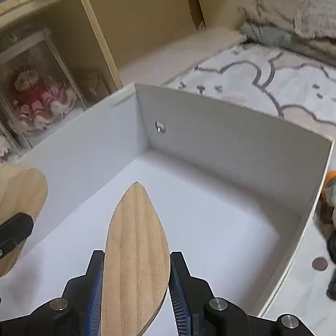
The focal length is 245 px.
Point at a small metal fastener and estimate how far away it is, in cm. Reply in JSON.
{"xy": [160, 126], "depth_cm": 33.7}
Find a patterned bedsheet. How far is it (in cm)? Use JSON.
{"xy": [313, 84], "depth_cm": 42.3}
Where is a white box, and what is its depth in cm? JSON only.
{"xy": [246, 123], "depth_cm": 22.9}
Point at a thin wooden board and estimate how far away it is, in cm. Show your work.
Pixel: (136, 273)
Endpoints: (103, 269), (169, 274)
Apparent size = sqrt((169 - 103)^2 + (274 - 269)^2) = 66 px
Actual size: about 3.0 cm
Distance = focal length * actual size / apparent size = 245 * 3.0 / 66 = 11.1 cm
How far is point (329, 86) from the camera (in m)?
0.41
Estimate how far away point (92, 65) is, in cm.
41.6
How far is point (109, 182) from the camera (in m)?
0.36
